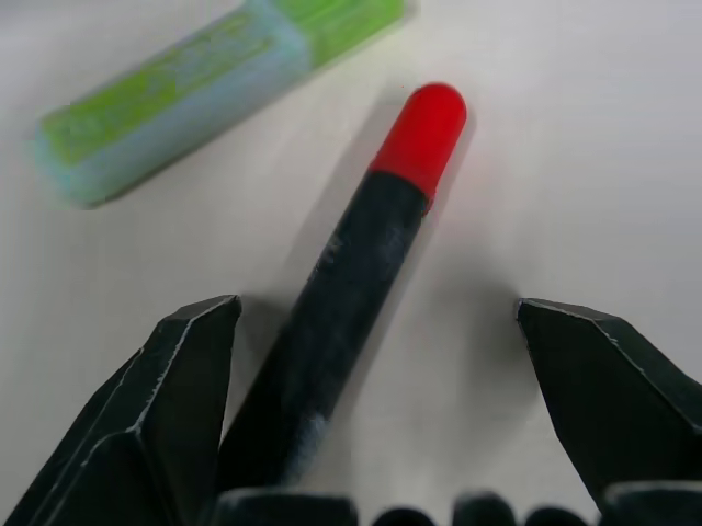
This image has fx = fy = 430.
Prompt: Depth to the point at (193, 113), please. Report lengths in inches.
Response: 4.3 inches

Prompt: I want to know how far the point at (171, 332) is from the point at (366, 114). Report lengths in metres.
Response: 0.082 metres

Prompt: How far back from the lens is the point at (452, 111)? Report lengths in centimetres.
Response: 10.7 centimetres

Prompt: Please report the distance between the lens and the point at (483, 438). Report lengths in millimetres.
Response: 94 millimetres

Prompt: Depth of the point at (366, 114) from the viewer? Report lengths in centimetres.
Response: 12.2 centimetres

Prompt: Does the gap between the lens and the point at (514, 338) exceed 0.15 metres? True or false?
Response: false

